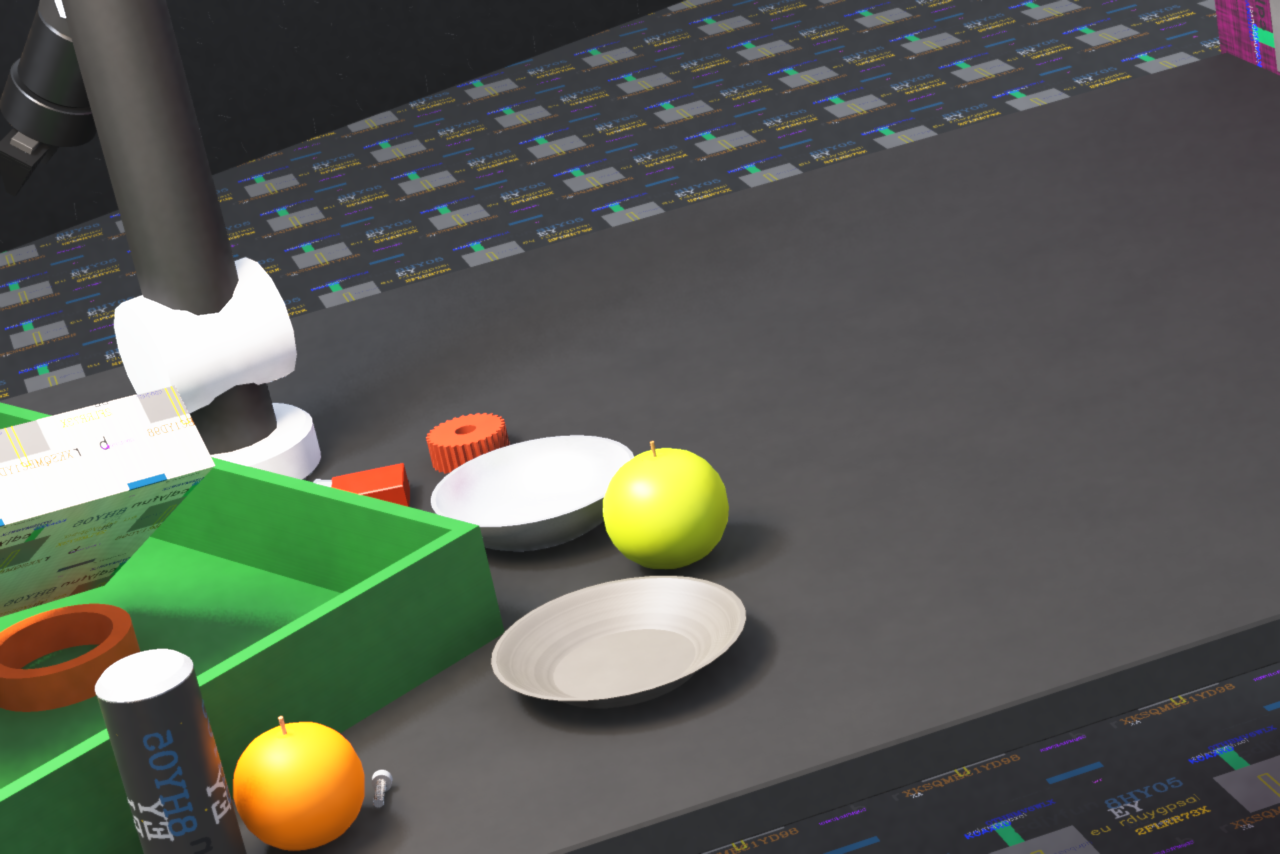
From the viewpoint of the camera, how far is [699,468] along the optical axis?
1.852 m

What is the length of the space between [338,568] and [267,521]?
71 millimetres

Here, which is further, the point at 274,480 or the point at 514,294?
the point at 514,294

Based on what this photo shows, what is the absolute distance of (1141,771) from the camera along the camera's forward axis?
9.423ft

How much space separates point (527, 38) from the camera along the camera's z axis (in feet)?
18.838

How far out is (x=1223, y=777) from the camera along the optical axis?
9.295ft

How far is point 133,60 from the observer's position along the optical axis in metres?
2.005

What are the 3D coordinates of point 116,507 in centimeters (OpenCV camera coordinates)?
(-31.6, 4.9, 178.1)

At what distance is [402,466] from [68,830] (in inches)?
19.70

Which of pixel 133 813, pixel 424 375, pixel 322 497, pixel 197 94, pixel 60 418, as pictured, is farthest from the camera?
pixel 197 94

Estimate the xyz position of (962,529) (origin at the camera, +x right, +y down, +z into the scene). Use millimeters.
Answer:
(202, 64, 1847)

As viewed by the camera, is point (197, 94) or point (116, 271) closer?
point (116, 271)

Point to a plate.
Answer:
[619, 641]

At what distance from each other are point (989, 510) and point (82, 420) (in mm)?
566

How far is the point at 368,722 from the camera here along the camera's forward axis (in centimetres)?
176.1

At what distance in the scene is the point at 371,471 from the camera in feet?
6.779

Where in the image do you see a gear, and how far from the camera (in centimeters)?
(465, 440), 208.5 centimeters

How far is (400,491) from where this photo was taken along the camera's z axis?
203.4 cm

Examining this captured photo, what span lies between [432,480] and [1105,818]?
0.989 metres
